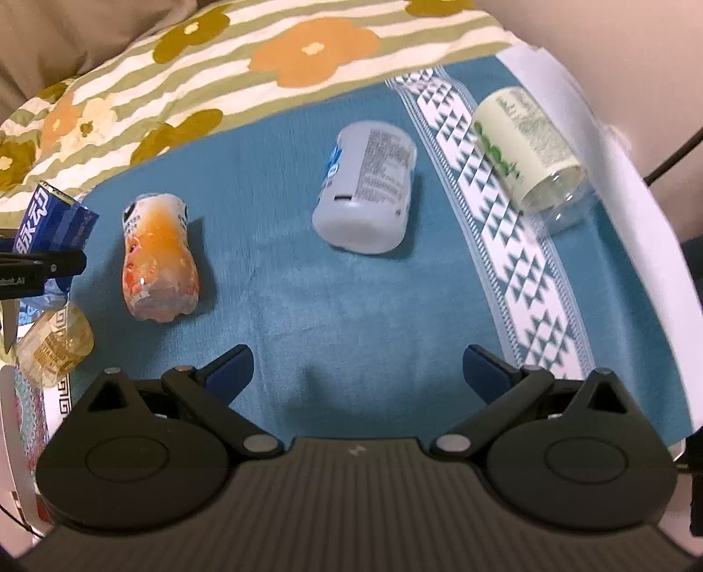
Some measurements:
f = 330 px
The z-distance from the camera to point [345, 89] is 21.2 inches.
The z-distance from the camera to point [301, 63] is 22.9 inches.
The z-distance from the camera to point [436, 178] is 9.9 inches.
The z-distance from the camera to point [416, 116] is 10.8 inches.
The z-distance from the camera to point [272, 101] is 21.7 inches.
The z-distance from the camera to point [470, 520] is 1.4 inches.
